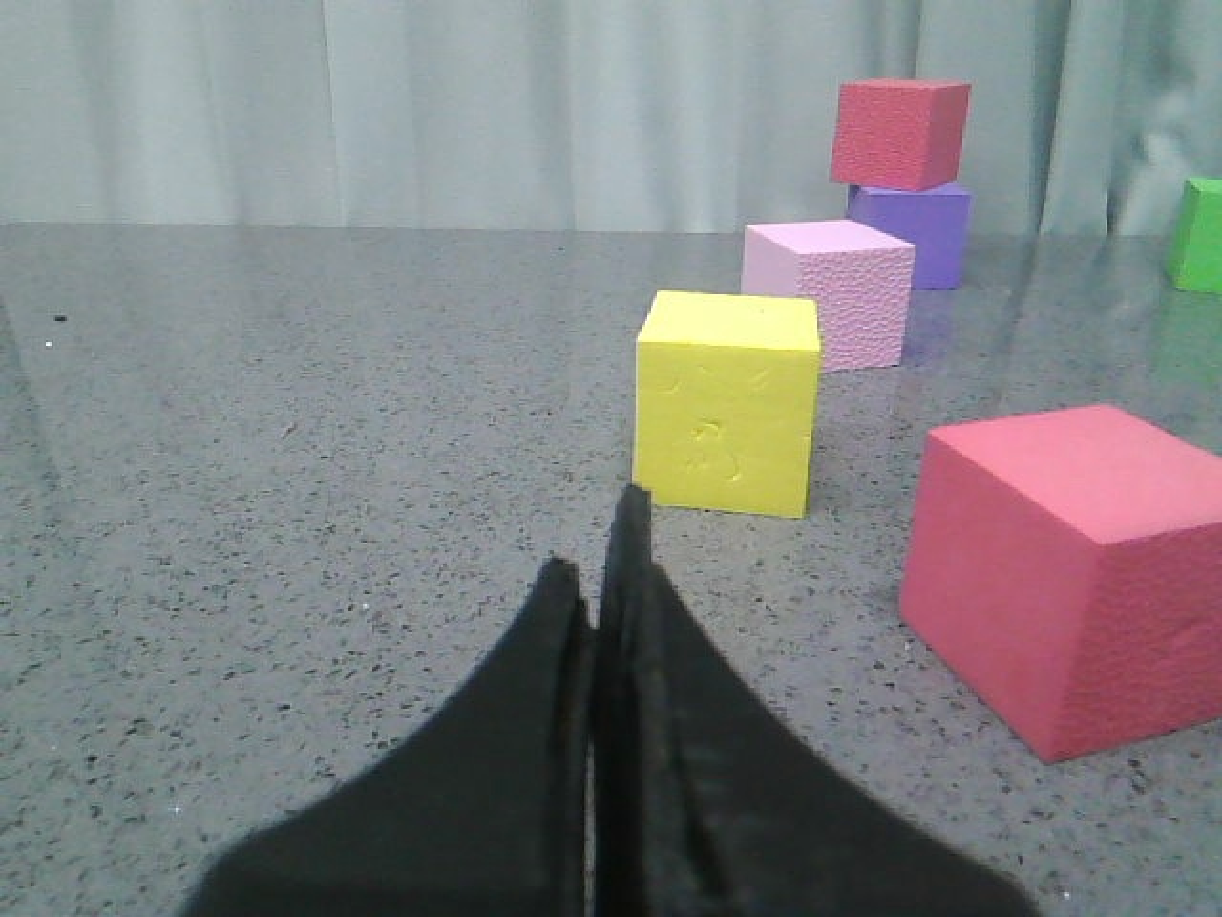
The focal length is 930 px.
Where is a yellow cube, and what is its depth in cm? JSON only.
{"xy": [728, 363], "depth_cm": 30.4}
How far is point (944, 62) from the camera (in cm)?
68.3
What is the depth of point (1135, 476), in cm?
22.2
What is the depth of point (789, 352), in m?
0.299
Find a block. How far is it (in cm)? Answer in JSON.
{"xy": [1062, 577], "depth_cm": 20.7}
